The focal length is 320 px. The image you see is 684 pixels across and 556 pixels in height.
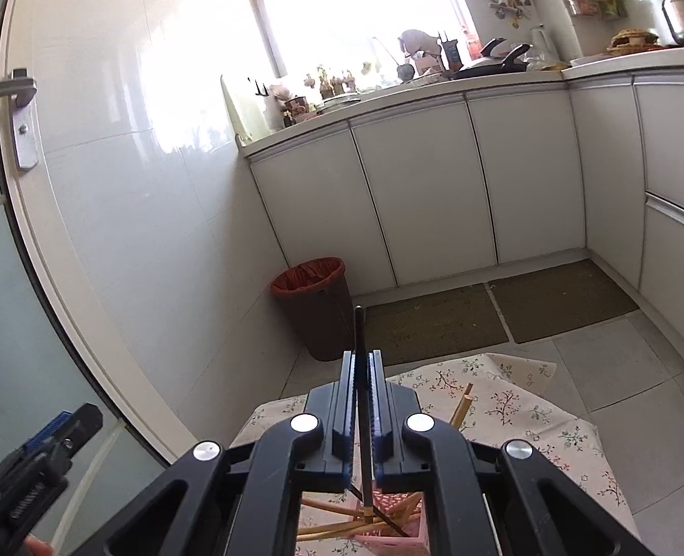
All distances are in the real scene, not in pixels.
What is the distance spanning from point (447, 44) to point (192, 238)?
4.653 feet

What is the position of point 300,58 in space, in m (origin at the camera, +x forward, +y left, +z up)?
(1.423, 0.250, 1.211)

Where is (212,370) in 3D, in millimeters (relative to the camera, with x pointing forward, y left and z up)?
(726, 329, -231)

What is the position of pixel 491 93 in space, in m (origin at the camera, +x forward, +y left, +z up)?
(0.822, -0.477, 0.611)

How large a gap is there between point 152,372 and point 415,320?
869mm

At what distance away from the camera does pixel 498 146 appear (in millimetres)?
899

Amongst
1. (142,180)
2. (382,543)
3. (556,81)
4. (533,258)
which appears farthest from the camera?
(533,258)

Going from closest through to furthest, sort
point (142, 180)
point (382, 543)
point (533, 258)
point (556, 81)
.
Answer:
point (382, 543)
point (142, 180)
point (556, 81)
point (533, 258)

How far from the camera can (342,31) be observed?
132.1 cm

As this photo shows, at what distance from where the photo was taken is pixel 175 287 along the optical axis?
668 mm

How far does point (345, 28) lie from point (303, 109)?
542 millimetres

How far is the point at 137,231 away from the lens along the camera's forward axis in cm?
57.8

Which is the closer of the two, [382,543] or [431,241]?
[382,543]

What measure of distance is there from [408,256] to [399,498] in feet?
3.105

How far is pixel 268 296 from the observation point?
106.2 cm

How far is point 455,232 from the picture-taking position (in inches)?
42.23

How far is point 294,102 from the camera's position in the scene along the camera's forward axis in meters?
1.430

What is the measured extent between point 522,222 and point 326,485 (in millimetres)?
1172

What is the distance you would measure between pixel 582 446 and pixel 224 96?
135.4 centimetres

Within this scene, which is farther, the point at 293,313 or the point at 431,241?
the point at 431,241

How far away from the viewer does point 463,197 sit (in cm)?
100.5

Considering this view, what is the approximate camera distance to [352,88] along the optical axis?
140.5cm

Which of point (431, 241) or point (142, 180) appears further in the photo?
point (431, 241)
